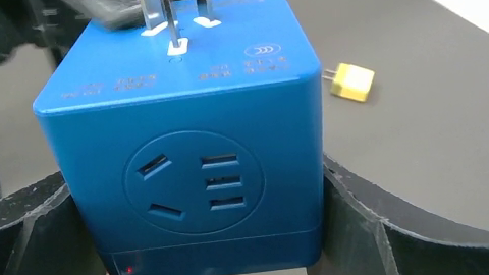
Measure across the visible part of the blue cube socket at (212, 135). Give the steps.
True span ≈ 5.6 cm
Opposite edges: (54, 154), (321, 123)
Span in pixels = √((321 − 54)² + (154 − 123)²) = 269 px
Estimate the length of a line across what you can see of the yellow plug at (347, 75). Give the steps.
True span ≈ 4.6 cm
Opposite edges: (342, 97), (351, 64)
Span in pixels = √((351 − 342)² + (97 − 64)²) = 34 px
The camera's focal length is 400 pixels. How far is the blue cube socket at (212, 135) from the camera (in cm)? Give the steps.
Distance = focal length × true span / span in pixels = 400 × 5.6 / 269 = 8.3 cm
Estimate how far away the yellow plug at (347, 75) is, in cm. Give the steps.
Distance = focal length × true span / span in pixels = 400 × 4.6 / 34 = 54.1 cm
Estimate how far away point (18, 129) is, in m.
0.528
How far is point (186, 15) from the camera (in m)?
0.111
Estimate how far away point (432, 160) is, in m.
0.458
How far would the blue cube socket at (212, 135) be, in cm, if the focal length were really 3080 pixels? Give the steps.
Distance = focal length × true span / span in pixels = 3080 × 5.6 / 269 = 64.1 cm
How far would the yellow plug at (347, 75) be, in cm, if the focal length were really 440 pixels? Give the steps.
Distance = focal length × true span / span in pixels = 440 × 4.6 / 34 = 59.5 cm
